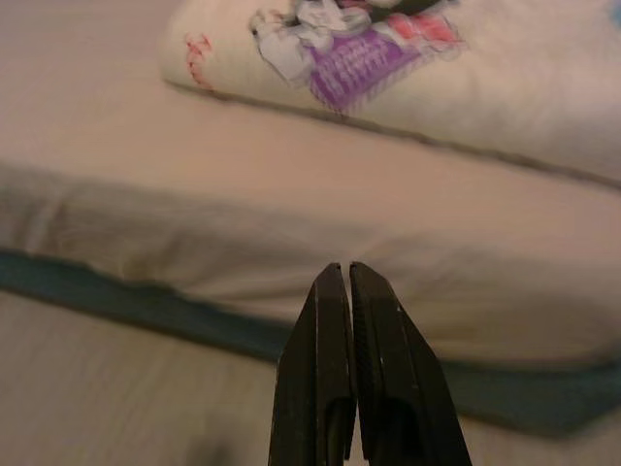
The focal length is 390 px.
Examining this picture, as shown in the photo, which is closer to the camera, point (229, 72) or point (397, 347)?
point (397, 347)

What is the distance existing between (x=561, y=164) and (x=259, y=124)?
0.32 meters

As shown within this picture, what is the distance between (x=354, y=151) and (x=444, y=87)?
0.11 m

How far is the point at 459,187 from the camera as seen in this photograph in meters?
0.36

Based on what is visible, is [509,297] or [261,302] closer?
[509,297]

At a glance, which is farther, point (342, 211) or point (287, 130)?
point (287, 130)

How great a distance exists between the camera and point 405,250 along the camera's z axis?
36.4cm

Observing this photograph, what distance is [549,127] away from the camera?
1.237 ft

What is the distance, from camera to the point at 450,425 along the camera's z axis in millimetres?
65

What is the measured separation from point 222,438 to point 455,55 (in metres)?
0.73

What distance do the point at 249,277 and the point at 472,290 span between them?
0.24m

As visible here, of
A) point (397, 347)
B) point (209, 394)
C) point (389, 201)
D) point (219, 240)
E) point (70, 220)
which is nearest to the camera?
point (397, 347)

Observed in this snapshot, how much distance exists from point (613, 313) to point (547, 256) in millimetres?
95

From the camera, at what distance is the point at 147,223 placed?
47.0cm

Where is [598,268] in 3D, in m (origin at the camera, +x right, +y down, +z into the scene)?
(0.247, 0.033, 0.333)

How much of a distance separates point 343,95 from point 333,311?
1.300 feet

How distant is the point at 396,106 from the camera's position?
1.398ft

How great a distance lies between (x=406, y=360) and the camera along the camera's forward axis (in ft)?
0.24

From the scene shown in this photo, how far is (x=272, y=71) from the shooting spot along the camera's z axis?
468mm

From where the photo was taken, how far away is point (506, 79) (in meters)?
0.37

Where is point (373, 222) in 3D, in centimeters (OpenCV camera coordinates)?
(5.9, -0.6, 36.4)

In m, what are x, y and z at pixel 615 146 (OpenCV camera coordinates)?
(0.280, -0.076, 0.357)

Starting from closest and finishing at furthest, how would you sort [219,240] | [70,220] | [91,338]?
[219,240]
[70,220]
[91,338]
